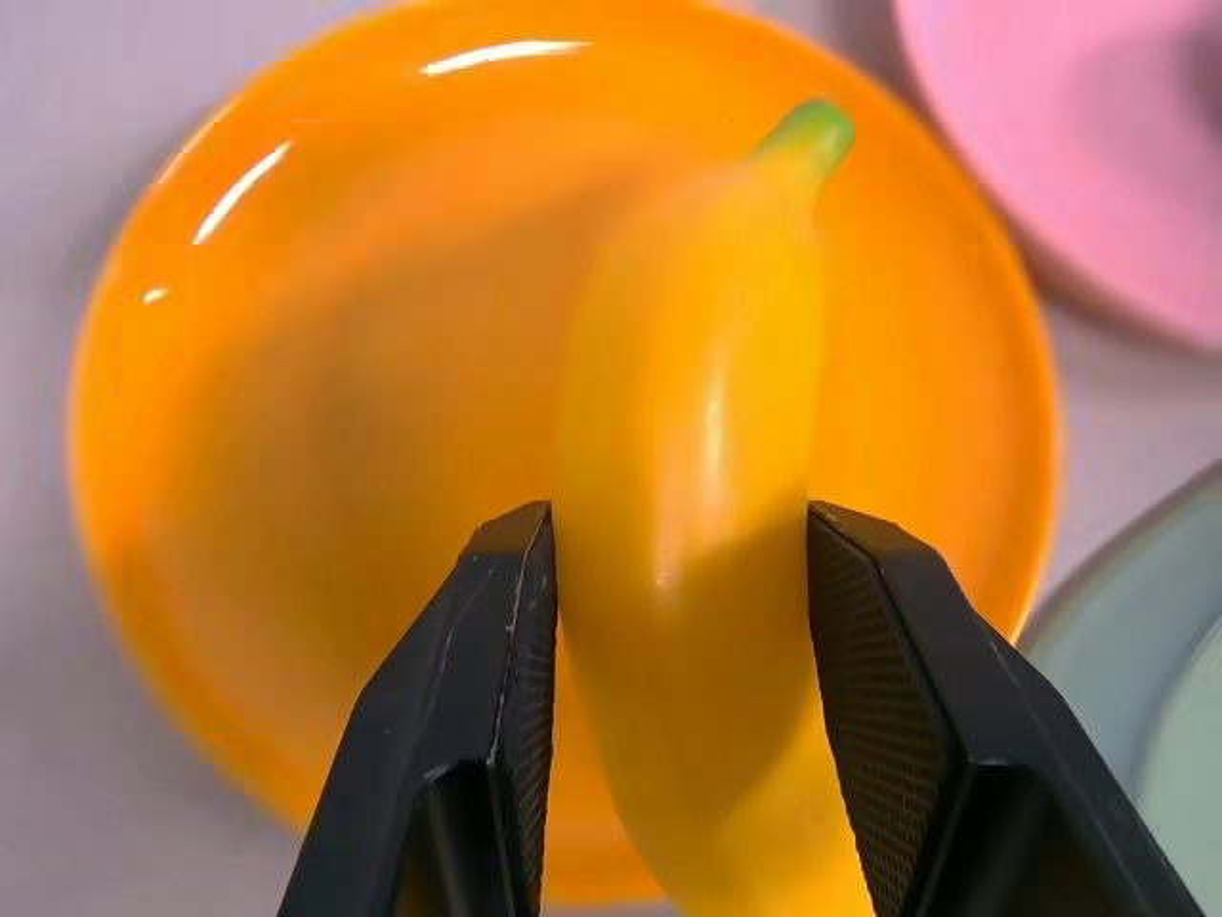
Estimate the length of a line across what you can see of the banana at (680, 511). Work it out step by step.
Real size ≈ 3.3 cm
Endpoints: (554, 515), (804, 509)
Apparent size = √((804 - 554)² + (515 - 509)²) = 250 px
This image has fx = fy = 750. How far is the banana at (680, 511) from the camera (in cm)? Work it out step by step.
Distance from the camera = focal length · real size / apparent size = 750 · 3.3 / 250 = 9.9 cm
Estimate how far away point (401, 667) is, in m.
0.068
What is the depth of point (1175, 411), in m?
0.191
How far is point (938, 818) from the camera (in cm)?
6.3
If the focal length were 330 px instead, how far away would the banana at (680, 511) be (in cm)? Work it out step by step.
Distance from the camera = focal length · real size / apparent size = 330 · 3.3 / 250 = 4.4 cm
